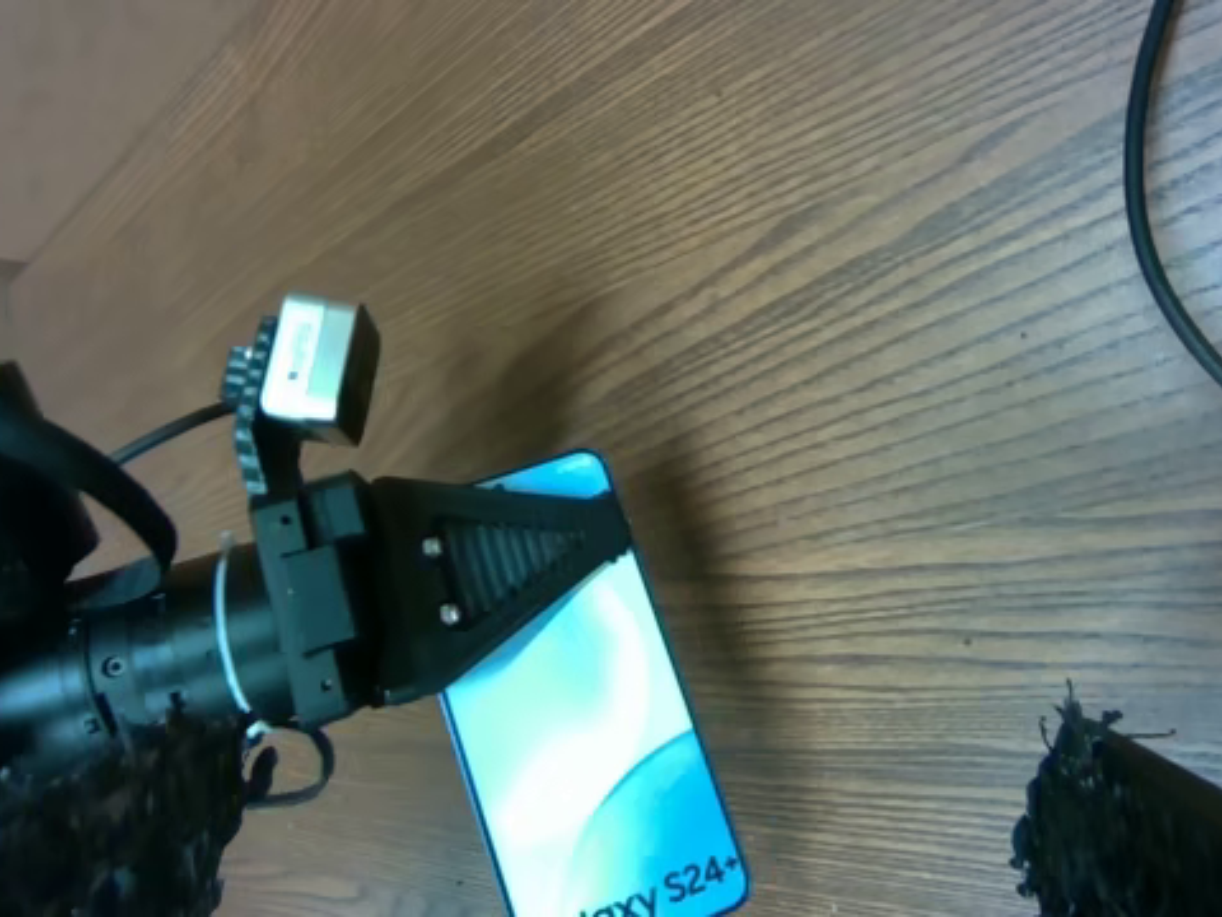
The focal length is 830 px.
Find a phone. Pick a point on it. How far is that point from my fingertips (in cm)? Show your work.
Where the fingertips would meet: pixel (644, 758), depth ≈ 9.5 cm
Phone: pixel (612, 841), depth ≈ 26.5 cm
Forward = object depth − fingertip depth = 26.5 − 9.5 = 17.0 cm
Right of the fingertips ≈ -1.1 cm
Down from the fingertips ≈ 9.0 cm
Straight-line distance = √(forward² + right² + down²) = √(17.0² + (-1.1)² + 9.0²) = 19.3 cm
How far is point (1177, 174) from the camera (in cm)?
22.7
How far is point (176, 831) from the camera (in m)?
0.08
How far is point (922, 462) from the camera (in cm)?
27.6
